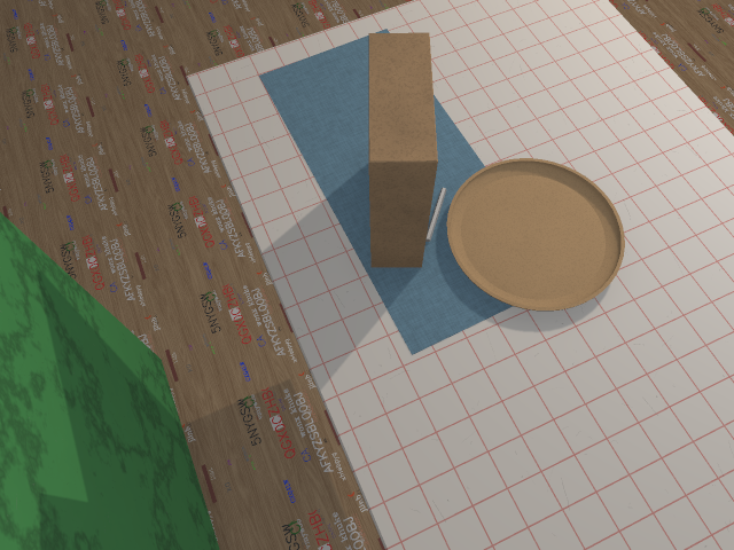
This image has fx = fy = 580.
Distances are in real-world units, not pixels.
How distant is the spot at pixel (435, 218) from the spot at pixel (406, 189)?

About 17.3 cm

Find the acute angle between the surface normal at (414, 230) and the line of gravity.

About 90°

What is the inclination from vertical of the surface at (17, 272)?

About 0°

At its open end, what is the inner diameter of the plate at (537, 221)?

About 19.9 cm

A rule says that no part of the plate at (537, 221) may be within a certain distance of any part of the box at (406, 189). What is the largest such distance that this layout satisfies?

About 3.0 cm

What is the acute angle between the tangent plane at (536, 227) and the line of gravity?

About 90°

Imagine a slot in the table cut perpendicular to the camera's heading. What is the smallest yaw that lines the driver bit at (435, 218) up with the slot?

About 72°

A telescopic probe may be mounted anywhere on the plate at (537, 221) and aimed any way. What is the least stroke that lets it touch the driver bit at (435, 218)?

About 1.4 cm

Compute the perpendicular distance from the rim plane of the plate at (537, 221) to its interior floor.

About 1.1 cm

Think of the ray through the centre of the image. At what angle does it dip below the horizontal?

About 64°

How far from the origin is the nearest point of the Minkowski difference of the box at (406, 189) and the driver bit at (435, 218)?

About 0.5 cm

